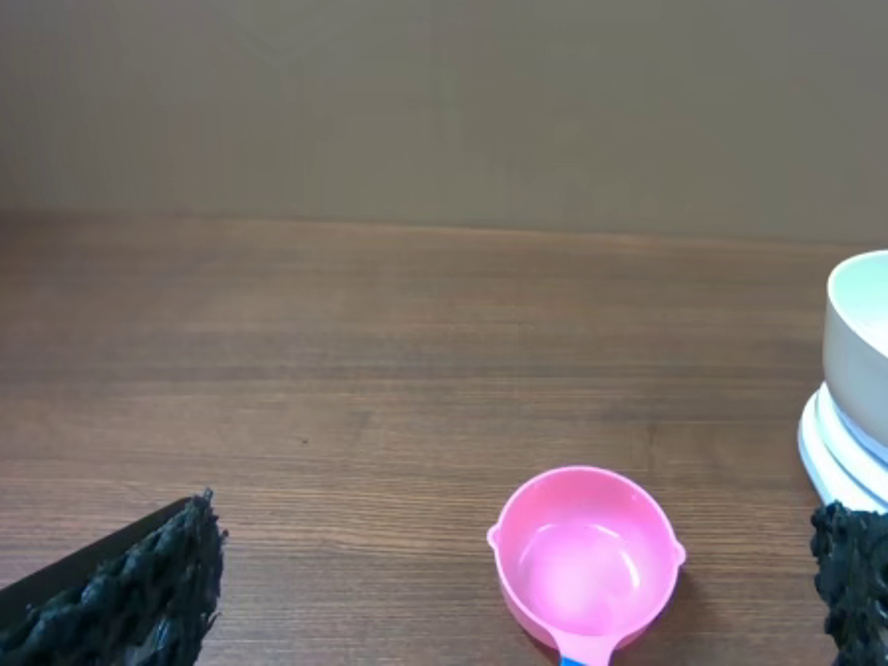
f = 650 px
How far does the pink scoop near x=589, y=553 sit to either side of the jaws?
right by 0.9 inches
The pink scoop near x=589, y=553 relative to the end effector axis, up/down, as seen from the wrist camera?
down by 5.9 inches
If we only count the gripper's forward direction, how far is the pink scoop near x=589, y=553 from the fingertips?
5.4 inches
